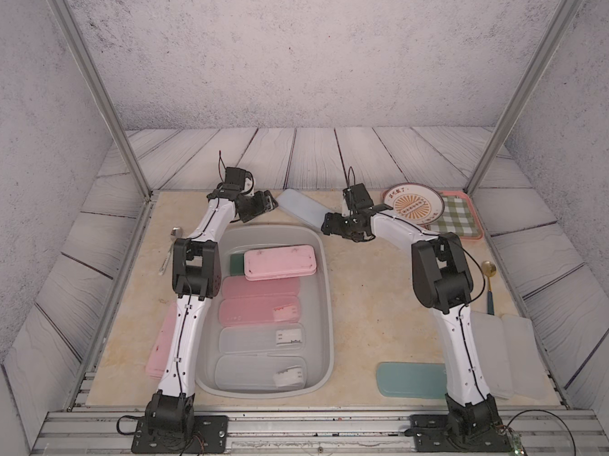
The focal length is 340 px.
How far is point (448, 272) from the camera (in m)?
0.640
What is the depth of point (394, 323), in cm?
91.7
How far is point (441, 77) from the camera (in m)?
0.955
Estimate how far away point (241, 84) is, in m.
0.971
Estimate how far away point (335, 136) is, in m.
1.108
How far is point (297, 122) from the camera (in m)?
1.067
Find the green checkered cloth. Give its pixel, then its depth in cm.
(458, 216), 114.3 cm
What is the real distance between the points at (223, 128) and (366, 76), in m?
0.455
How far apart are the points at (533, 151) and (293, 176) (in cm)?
72.1
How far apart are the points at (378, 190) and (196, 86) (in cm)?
70.7
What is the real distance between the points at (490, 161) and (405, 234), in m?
0.647
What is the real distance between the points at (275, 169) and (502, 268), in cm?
80.4
